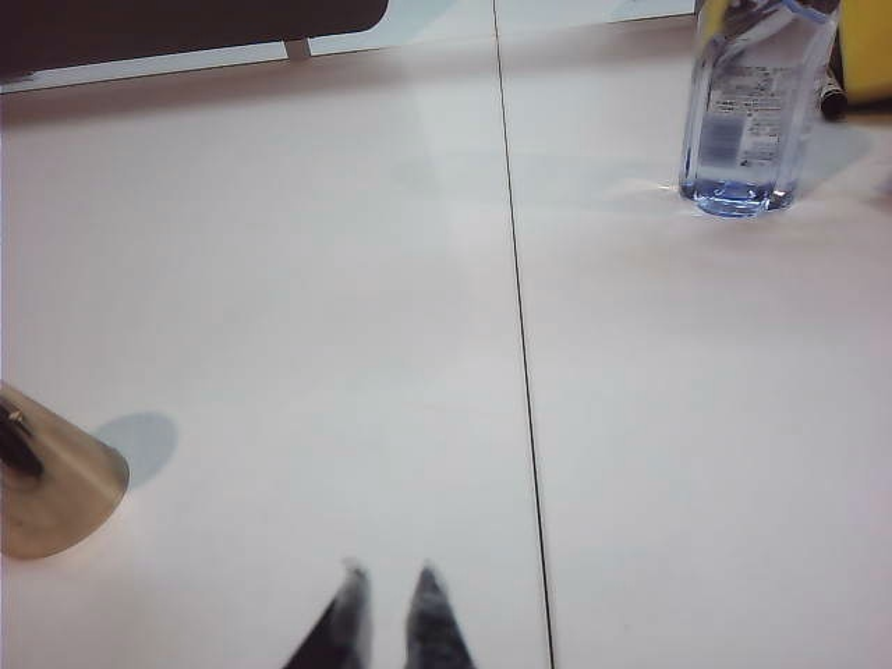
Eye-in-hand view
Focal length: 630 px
> Between saying the shiny gold metal jigger is on the photo's right and saying it is on the photo's left, which is accurate, the second or the first?
the second
> For the shiny gold metal jigger to come late in a sideways sweep across the picture, which side should the sweep start on, right or left?
right
> With pixel rows counted downward from the top edge, which has the larger row number, the shiny gold metal jigger or the bottle located at x=763, y=49?
the shiny gold metal jigger
